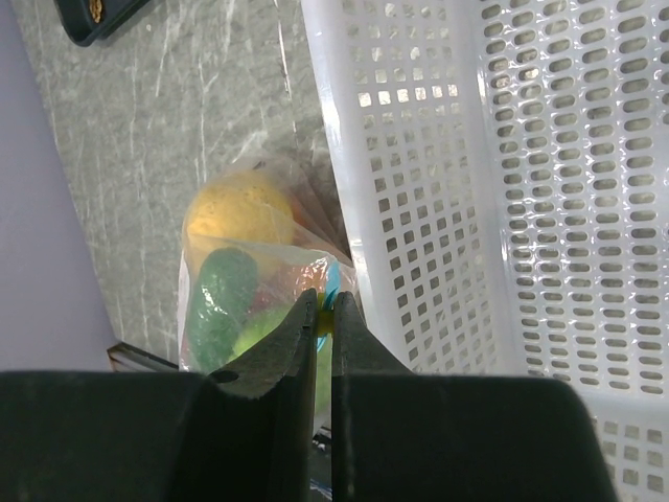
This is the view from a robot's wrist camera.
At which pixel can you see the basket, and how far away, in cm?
column 470, row 157, 24.6cm
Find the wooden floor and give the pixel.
can't see any wooden floor
